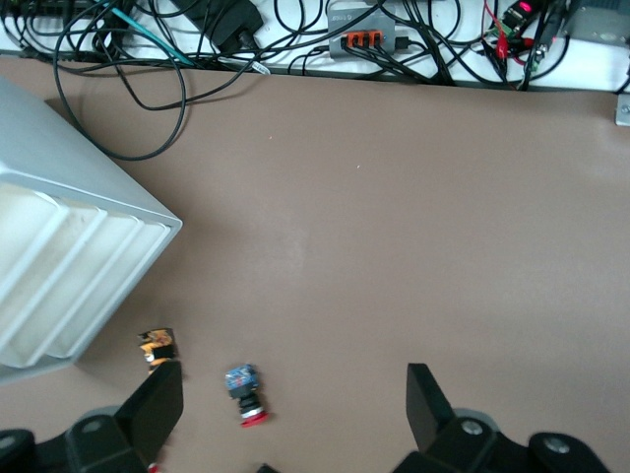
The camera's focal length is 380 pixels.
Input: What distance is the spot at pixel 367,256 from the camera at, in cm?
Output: 53.0
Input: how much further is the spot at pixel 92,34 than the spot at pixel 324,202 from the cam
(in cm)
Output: 8.8
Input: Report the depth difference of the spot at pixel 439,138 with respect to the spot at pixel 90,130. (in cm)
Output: -9.6
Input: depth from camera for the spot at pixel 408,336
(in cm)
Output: 51.0
